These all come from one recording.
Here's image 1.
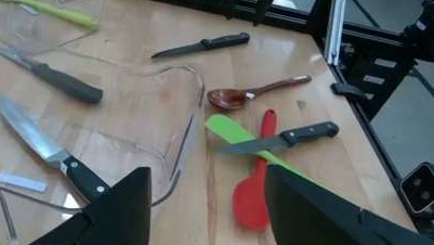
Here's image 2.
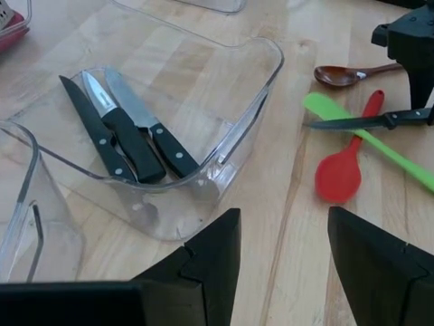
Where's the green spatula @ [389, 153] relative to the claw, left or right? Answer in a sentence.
Relative to the gripper, the green spatula @ [389, 153] is on the right.
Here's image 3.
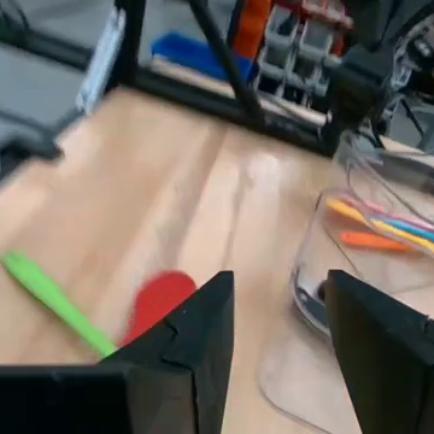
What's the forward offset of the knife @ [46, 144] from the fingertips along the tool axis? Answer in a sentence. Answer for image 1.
The forward distance from the fingertips along the gripper's pointing direction to the knife @ [46, 144] is 20.5 cm.
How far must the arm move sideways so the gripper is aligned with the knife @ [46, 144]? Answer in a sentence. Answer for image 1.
The left/right gap between the gripper fingers and the knife @ [46, 144] measures 13.1 cm left.
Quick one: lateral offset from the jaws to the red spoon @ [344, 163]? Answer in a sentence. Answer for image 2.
The arm's lateral step to align the jaws with the red spoon @ [344, 163] is 7.5 cm right.
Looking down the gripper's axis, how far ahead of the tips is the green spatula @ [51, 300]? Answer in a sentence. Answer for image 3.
Looking down the gripper's axis, the fingertips are behind the green spatula @ [51, 300] by 15.5 cm.
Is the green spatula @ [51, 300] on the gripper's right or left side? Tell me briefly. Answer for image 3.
Measured against the claw, the green spatula @ [51, 300] lies left.
